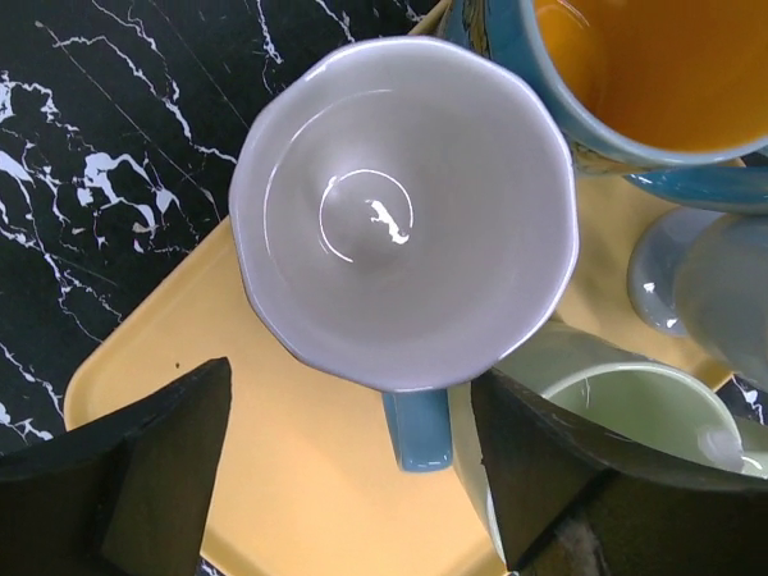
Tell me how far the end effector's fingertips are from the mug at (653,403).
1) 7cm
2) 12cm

2) 12cm

